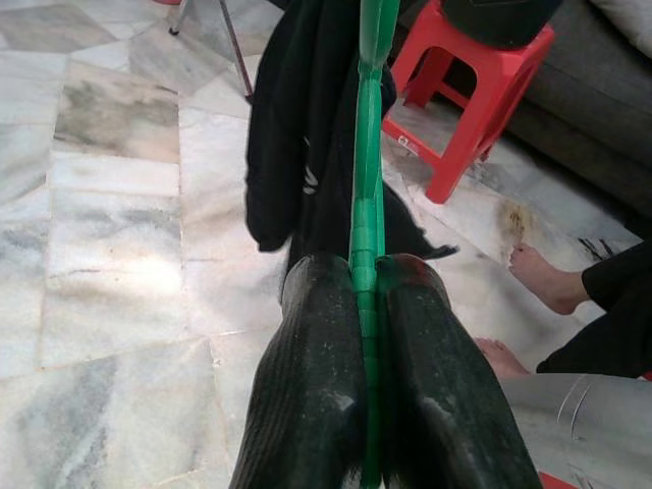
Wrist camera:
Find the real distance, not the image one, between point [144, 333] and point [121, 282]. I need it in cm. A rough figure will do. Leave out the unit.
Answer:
13
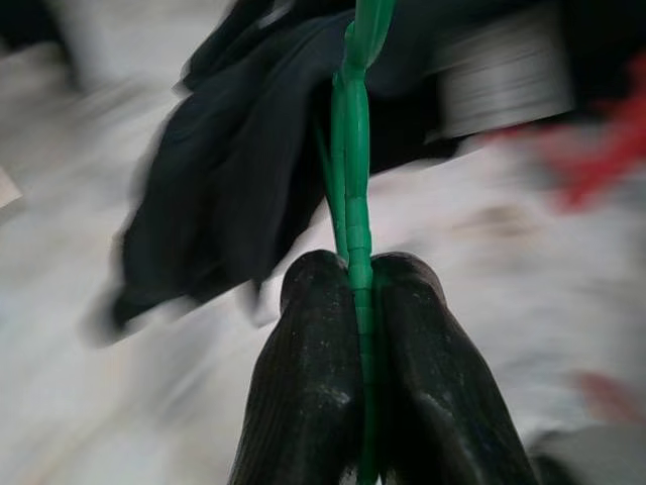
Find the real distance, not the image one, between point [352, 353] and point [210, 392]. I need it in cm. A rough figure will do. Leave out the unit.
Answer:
84
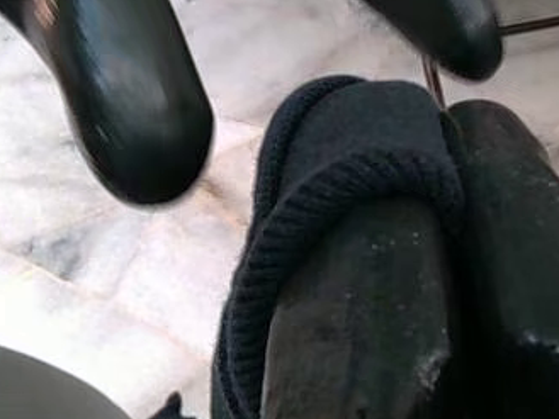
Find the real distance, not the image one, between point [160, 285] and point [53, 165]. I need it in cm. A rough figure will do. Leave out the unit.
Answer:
23
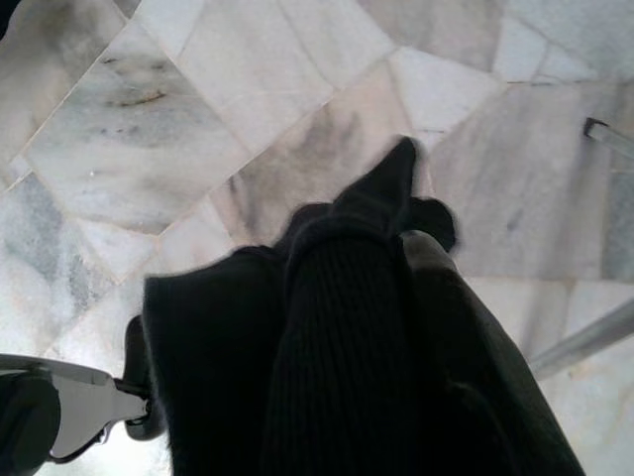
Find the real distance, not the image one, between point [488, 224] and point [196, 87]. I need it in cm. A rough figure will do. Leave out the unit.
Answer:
55
